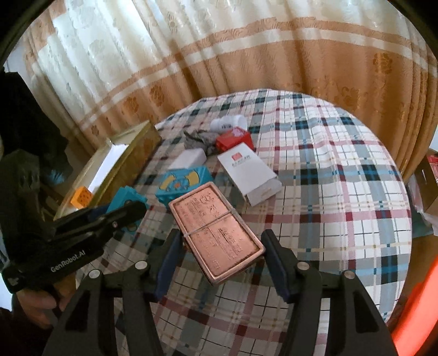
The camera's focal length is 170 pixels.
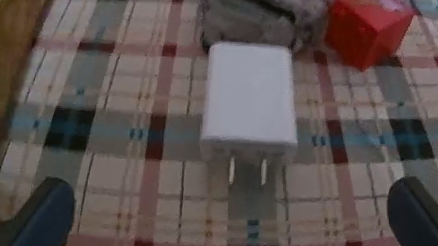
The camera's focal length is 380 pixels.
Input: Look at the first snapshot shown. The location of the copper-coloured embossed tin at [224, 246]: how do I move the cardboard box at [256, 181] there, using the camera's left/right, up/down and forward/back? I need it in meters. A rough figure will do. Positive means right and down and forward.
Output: -0.03, 0.05, -0.06
